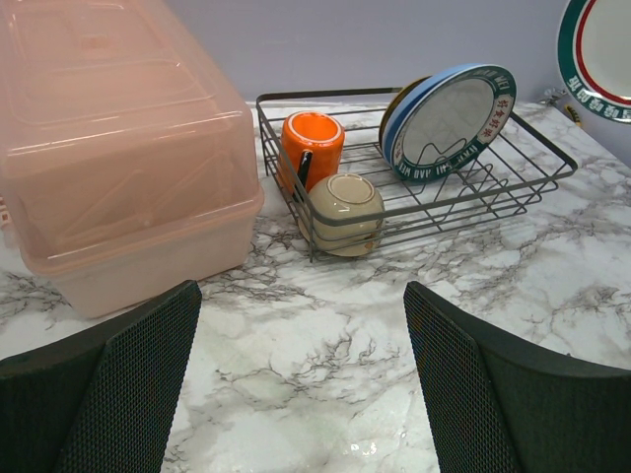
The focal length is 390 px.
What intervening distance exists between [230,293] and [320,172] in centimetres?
19.3

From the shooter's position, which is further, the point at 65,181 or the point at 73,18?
the point at 73,18

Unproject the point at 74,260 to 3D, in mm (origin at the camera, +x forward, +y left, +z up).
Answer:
(316, 201, -16)

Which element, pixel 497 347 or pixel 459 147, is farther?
pixel 459 147

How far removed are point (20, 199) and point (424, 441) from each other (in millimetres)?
398

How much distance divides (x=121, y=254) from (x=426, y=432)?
331mm

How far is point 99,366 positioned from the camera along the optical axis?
0.272ft

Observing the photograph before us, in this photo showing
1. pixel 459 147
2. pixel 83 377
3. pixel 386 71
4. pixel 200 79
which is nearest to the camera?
pixel 83 377

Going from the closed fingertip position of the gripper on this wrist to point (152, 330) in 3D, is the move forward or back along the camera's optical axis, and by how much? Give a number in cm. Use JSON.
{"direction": "back", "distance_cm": 4.1}

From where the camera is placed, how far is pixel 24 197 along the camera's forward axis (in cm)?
27.0

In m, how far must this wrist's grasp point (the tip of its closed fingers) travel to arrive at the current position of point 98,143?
0.220

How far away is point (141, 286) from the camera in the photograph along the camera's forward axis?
1.288ft

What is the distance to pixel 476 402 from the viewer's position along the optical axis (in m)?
0.084

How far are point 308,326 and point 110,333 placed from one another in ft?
1.147

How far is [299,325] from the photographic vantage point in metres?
0.432

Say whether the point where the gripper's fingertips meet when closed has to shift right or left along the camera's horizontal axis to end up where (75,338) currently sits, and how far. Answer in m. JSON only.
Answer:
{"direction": "left", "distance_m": 0.052}

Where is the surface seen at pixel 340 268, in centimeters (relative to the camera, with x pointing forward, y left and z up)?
(49.5, -2.9, -3.5)

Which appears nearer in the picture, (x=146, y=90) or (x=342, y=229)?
(x=146, y=90)

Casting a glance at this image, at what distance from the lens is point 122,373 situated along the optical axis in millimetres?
93

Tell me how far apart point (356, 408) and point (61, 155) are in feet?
1.097

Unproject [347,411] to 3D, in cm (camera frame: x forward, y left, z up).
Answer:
(37.9, -2.9, -16.8)

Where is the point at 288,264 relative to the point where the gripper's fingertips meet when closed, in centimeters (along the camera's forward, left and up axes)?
(33.7, 3.1, -1.1)

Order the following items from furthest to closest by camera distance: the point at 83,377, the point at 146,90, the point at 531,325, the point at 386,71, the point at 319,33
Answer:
the point at 386,71
the point at 319,33
the point at 531,325
the point at 146,90
the point at 83,377

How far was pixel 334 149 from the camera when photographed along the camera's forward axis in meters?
0.492

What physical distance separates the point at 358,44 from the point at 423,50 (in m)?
0.140

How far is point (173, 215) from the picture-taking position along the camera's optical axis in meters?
0.347

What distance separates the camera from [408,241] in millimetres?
545
